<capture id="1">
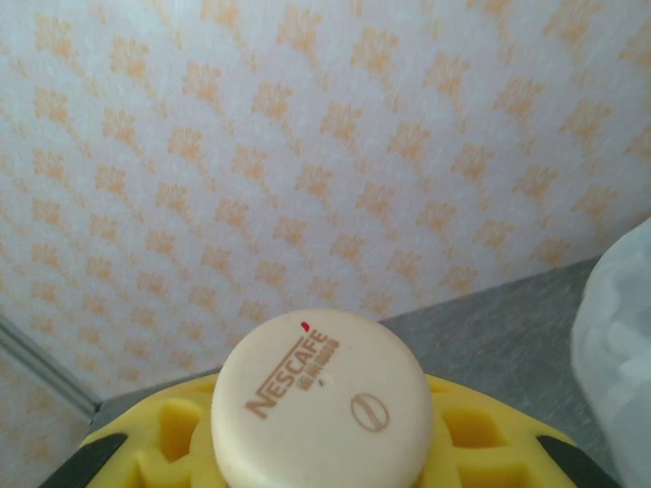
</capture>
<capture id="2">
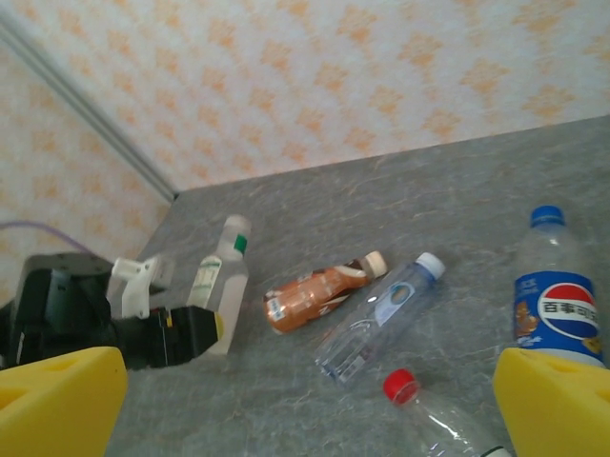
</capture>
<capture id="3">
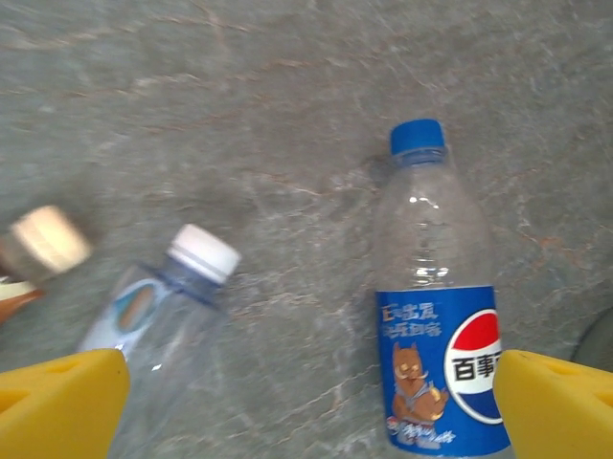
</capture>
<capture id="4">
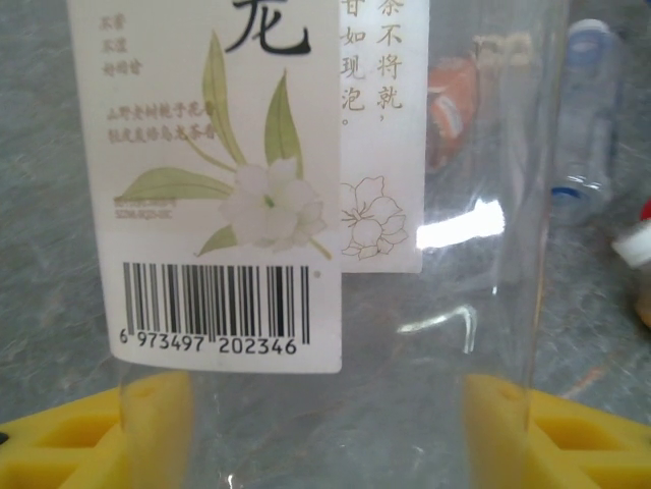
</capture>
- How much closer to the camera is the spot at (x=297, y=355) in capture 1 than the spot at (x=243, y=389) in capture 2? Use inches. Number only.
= 16.3
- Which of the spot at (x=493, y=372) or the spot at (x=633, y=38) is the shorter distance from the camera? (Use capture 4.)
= spot at (x=493, y=372)
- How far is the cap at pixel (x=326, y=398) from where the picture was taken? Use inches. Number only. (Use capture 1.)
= 2.3
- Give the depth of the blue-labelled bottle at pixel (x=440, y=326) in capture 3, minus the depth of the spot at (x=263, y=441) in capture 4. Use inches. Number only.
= -1.7
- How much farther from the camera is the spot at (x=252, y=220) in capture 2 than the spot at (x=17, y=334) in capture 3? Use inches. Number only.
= 20.9
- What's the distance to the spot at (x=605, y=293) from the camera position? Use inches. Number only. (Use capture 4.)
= 10.9
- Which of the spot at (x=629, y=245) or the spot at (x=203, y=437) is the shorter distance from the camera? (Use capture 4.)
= spot at (x=203, y=437)
